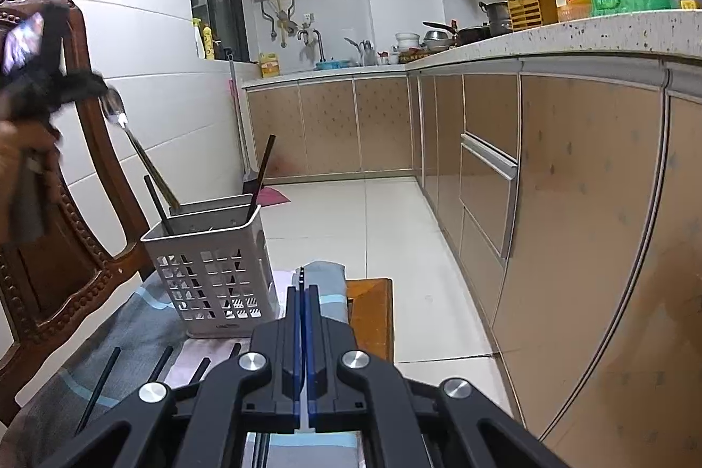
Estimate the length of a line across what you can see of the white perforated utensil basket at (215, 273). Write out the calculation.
True size ≈ 18.1 cm
Edges: (197, 202), (222, 338)
Apparent size = √((222 − 197)² + (338 − 202)²) = 138 px
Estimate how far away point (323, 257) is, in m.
1.397
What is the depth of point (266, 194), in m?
2.158
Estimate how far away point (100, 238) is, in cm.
89.2
